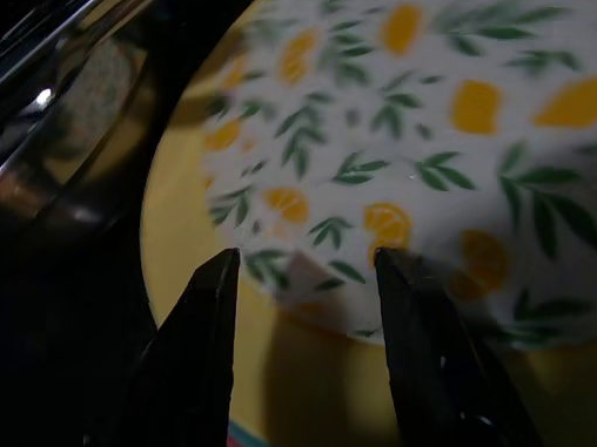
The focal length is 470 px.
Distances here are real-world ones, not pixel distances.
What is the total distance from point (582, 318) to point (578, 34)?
2.57 inches

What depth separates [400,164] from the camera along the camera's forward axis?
12.1 cm

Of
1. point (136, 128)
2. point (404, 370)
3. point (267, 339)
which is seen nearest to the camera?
point (404, 370)

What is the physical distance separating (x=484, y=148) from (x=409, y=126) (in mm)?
21

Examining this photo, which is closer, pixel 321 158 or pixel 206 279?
pixel 206 279

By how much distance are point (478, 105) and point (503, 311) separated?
1.95 inches

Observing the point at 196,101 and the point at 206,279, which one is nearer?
the point at 206,279

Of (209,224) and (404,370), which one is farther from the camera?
(209,224)

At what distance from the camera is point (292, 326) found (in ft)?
0.410

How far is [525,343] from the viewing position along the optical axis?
9.9 cm

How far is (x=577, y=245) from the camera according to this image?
97 mm

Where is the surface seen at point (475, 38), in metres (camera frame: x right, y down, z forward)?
(0.046, -0.048, 0.121)

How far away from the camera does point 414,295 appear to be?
0.286ft

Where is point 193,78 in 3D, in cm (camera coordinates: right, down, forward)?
(-4.9, -6.7, 20.8)

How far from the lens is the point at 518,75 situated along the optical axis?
0.365 ft

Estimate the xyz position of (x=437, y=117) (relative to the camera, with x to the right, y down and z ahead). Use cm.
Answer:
(3.5, -2.7, 11.9)

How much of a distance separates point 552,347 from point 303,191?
0.242ft

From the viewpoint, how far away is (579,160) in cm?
9.8

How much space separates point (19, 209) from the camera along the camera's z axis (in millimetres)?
181

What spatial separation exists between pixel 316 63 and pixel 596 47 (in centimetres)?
7.8

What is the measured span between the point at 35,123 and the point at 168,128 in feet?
0.175

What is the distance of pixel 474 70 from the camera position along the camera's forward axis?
11.8 centimetres

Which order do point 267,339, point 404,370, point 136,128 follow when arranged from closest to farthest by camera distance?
point 404,370 → point 267,339 → point 136,128
